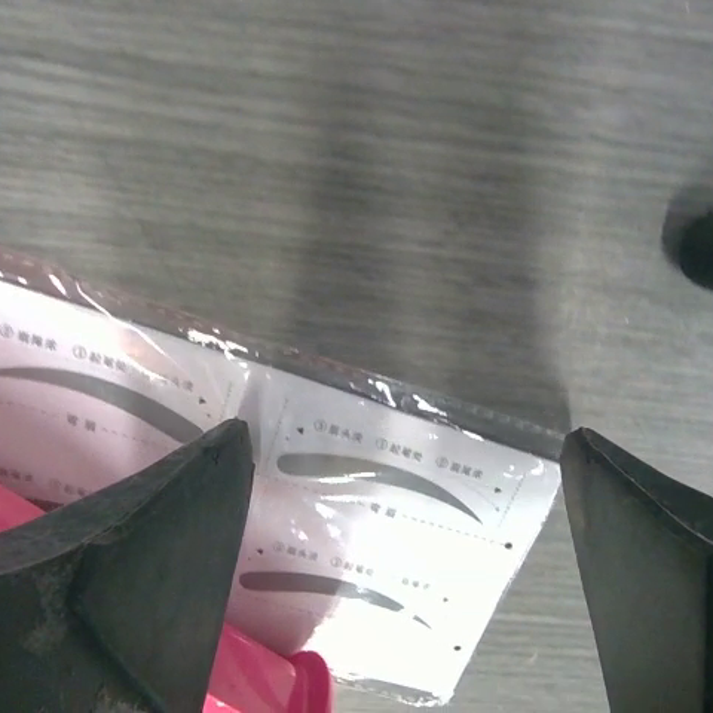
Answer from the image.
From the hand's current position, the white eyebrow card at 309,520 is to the left.
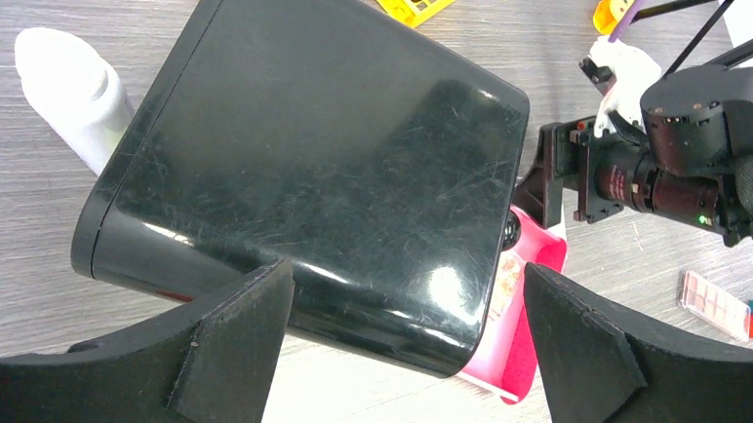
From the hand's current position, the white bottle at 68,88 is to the left.
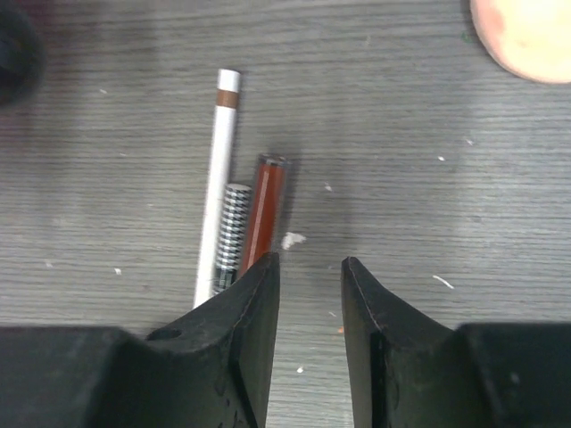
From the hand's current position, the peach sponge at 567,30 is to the right.
